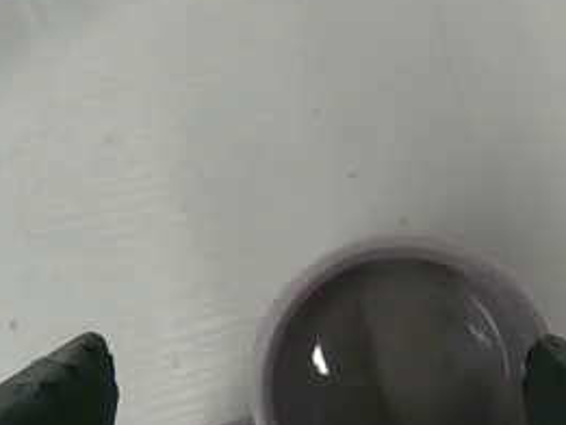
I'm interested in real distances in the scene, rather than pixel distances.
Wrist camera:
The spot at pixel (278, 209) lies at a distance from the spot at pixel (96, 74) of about 9.2 cm.
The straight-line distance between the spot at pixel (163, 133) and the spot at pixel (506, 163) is 13.7 cm.
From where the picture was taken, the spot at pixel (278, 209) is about 33.4 cm away.
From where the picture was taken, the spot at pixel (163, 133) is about 34.1 cm away.
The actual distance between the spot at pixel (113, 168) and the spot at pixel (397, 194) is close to 11.3 cm.
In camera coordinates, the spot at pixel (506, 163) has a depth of 33.3 cm.
